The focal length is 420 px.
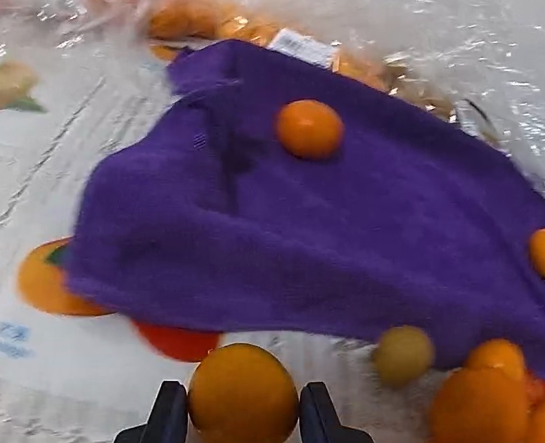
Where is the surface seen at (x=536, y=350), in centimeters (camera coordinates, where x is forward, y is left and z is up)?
(18.7, -14.3, -6.2)

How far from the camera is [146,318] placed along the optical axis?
0.469 ft

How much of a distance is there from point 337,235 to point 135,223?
110 mm

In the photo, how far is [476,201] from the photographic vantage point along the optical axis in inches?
12.37

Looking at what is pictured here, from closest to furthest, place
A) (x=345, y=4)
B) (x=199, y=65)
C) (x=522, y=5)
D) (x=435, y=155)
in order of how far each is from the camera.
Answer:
(x=199, y=65), (x=435, y=155), (x=345, y=4), (x=522, y=5)

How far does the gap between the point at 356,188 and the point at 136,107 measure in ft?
0.479

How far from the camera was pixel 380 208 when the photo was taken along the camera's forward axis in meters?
0.253

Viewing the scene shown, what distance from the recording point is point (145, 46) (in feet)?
1.063

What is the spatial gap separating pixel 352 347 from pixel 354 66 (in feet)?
0.914

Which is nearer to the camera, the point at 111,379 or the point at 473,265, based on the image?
the point at 111,379

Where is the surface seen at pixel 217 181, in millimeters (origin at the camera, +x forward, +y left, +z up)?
(179, 23, 17)

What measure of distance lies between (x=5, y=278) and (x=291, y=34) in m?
0.327

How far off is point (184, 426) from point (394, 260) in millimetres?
153

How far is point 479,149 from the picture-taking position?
34.1 centimetres

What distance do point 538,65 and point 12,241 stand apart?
45.2cm

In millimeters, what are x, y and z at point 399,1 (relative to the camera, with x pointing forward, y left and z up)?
(390, -134, 235)

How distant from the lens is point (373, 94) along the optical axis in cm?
32.0

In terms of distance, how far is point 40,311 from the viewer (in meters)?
0.133

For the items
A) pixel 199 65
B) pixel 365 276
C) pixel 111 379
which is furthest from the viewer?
pixel 199 65

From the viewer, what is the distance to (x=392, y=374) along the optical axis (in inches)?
6.29

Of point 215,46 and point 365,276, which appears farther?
point 215,46

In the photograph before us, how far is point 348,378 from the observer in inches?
6.43

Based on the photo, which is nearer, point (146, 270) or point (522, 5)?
point (146, 270)
